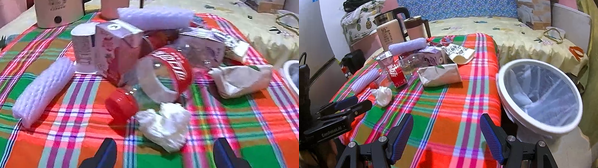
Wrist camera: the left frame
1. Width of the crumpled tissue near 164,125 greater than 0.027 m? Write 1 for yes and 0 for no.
1
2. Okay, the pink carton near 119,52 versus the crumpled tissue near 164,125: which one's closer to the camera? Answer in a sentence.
Between the pink carton near 119,52 and the crumpled tissue near 164,125, the one more in the foreground is the crumpled tissue.
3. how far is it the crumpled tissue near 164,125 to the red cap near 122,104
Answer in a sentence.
The actual distance between the crumpled tissue near 164,125 and the red cap near 122,104 is close to 0.041 m.
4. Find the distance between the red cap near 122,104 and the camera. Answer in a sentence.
From the viewpoint of this photo, the red cap near 122,104 is 0.161 m away.
